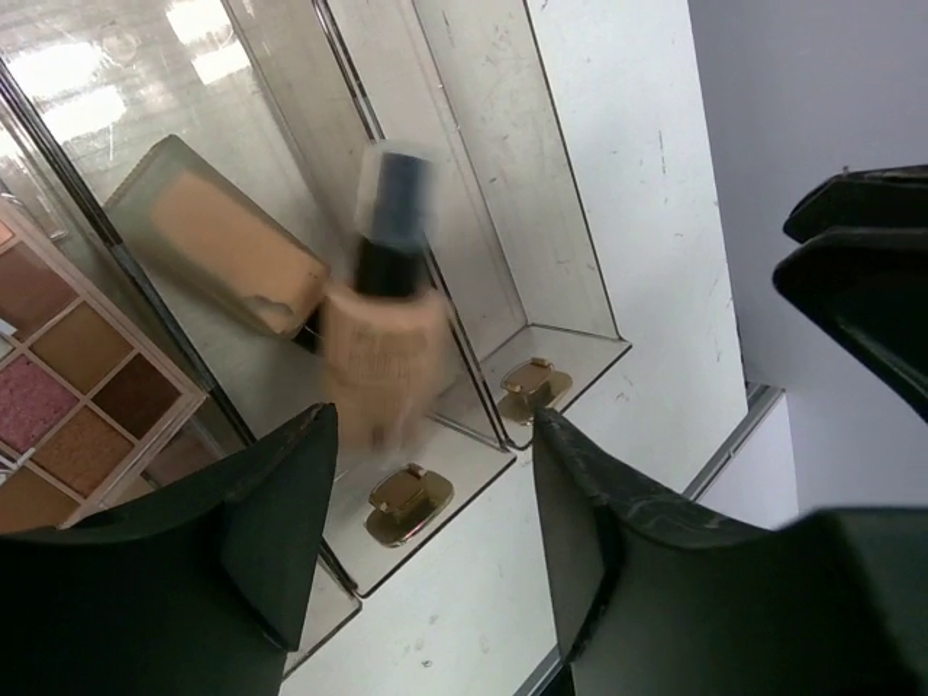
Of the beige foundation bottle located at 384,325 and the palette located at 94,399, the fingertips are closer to the beige foundation bottle.
